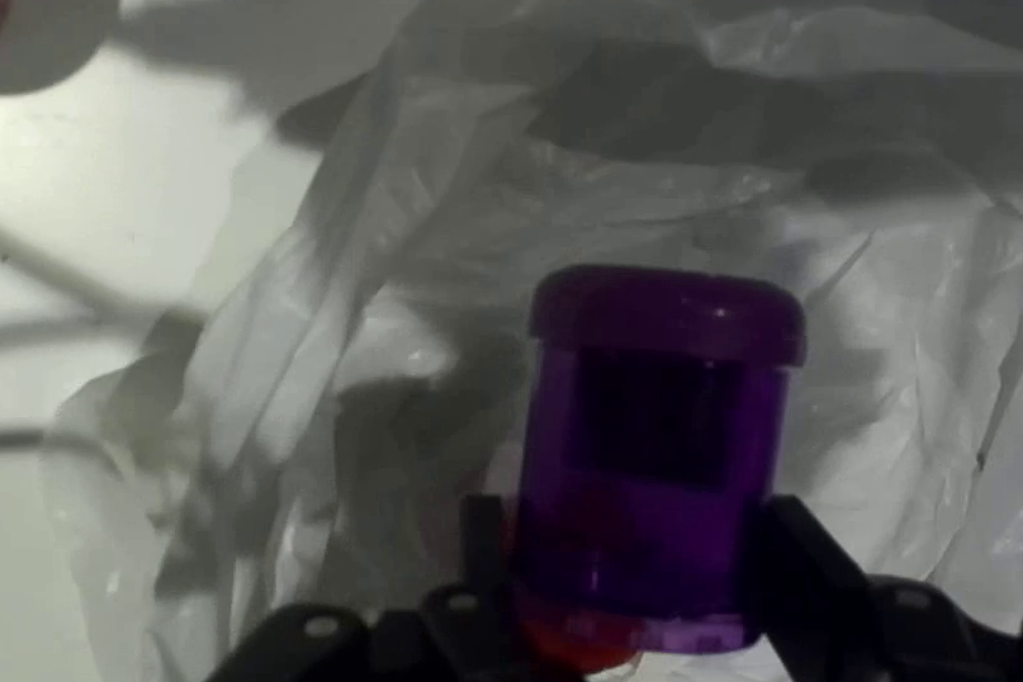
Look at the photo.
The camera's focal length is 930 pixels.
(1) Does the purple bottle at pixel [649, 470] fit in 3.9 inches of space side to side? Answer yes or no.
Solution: Yes
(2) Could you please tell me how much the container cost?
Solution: I can't tell what it cost from the photo.
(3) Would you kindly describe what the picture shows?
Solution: A purple container with a rounded lid is between dark gripper fingers, above crumpled translucent plastic, with something red near its base.
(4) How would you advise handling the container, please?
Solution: Grip its sides gently and keep it upright.
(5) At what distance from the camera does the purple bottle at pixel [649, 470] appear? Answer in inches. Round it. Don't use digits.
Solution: Six inches
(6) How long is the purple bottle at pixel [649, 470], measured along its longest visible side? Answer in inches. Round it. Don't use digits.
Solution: Two inches
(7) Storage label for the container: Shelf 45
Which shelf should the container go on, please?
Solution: Shelf 45
